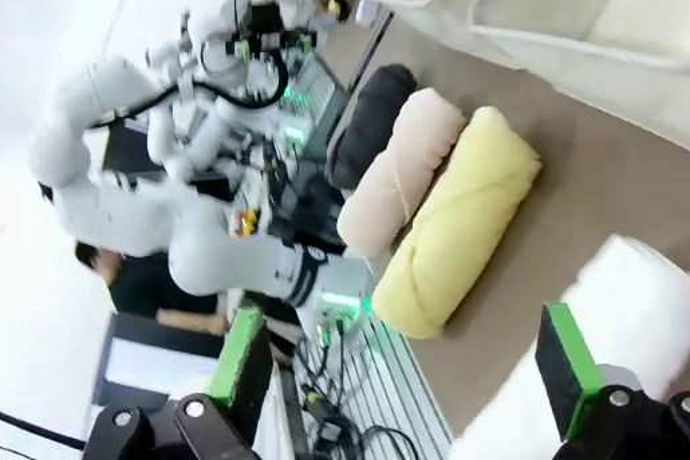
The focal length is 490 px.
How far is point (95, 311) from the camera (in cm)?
266.3
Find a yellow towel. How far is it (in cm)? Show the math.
Position in the image: (461, 221)
Edges: (422, 206), (495, 247)
Span in the image = sqrt((495 - 422)^2 + (247 - 206)^2) = 84 px
Real span ≈ 7.7 cm
Depth = focal length * real span / span in the image = 490 * 7.7 / 84 = 44.9 cm
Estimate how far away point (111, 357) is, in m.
1.04
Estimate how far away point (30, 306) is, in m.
2.35
